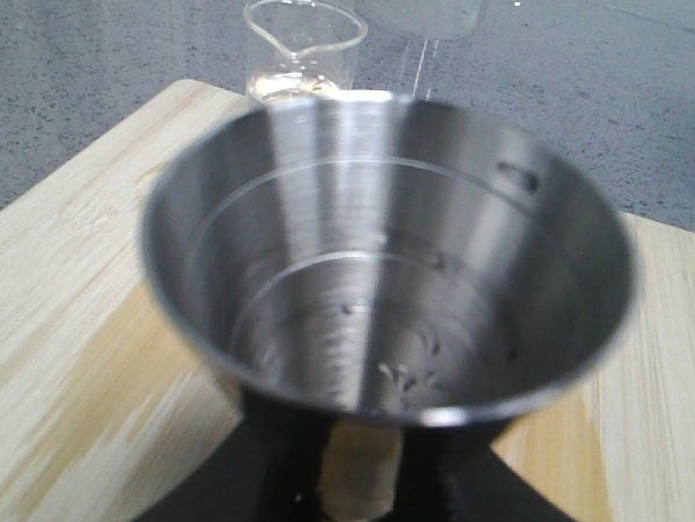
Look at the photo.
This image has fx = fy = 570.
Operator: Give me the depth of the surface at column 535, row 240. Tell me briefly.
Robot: The depth of the surface at column 535, row 240 is 9.2 centimeters.
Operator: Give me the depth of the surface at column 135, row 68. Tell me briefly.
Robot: The depth of the surface at column 135, row 68 is 33.7 centimeters.
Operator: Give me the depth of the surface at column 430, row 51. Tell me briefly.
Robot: The depth of the surface at column 430, row 51 is 42.5 centimeters.
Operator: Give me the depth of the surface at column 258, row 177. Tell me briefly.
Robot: The depth of the surface at column 258, row 177 is 9.4 centimeters.
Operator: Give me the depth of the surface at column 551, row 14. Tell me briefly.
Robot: The depth of the surface at column 551, row 14 is 53.3 centimeters.
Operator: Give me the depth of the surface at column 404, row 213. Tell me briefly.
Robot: The depth of the surface at column 404, row 213 is 10.7 centimeters.
